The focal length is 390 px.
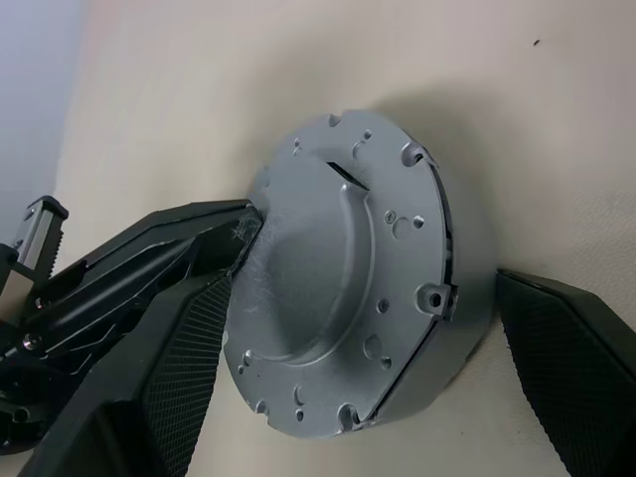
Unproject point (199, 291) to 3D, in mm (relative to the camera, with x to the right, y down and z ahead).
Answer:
(-23, 11, 79)

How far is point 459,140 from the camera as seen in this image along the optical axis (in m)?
0.112

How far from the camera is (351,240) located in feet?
0.292

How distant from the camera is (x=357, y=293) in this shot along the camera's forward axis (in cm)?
8.9

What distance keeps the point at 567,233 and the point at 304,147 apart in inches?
2.91

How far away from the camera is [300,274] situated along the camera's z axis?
0.105 meters

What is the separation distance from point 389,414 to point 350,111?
0.253 ft

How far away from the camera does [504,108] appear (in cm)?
10.3

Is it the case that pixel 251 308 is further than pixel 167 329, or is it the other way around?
pixel 251 308

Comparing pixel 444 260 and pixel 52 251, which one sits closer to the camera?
pixel 444 260

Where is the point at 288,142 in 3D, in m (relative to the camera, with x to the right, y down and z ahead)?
(-0.008, -0.030, 0.124)

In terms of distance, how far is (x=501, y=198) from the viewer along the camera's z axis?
0.332 ft

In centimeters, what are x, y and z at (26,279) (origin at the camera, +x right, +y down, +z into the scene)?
(-9.0, 1.3, 12.0)

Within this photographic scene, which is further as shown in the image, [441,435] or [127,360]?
[441,435]

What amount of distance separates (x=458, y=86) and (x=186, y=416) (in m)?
0.111

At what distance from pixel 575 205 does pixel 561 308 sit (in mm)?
33

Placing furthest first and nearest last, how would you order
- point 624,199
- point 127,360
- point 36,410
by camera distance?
point 36,410 → point 624,199 → point 127,360

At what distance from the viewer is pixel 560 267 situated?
90 millimetres

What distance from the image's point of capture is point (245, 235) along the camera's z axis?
4.68 inches

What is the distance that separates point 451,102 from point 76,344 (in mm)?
132

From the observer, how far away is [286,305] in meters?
0.107

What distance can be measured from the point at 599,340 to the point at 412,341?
31mm

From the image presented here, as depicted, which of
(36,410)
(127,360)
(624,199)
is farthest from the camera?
(36,410)
